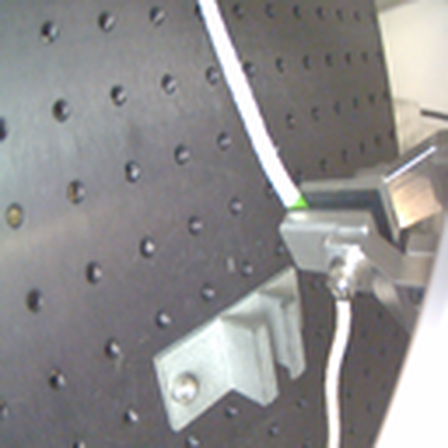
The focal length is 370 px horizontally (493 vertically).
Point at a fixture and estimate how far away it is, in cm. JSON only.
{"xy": [236, 362], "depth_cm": 16.6}
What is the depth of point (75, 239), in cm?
13.1
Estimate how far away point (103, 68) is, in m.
0.136
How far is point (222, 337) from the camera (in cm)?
17.0
